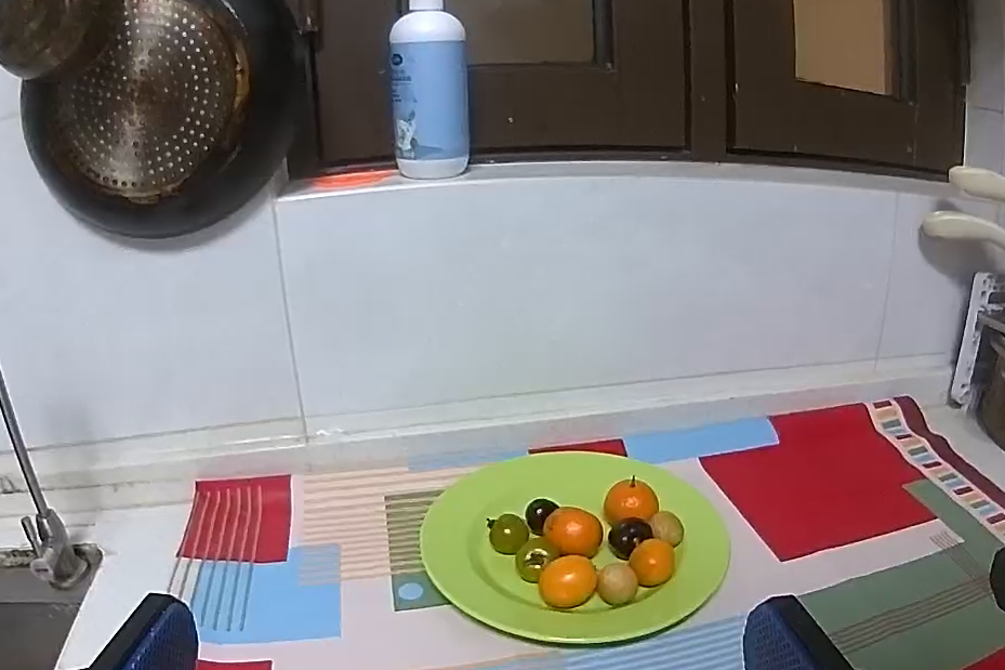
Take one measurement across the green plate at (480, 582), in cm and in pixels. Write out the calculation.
Actual size ~ 21.8 cm
Edges: (420, 548), (728, 548)
Apparent size = 728 - 420 = 308 px
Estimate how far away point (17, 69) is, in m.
0.320
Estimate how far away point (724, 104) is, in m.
0.554
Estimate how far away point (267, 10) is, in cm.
38.5
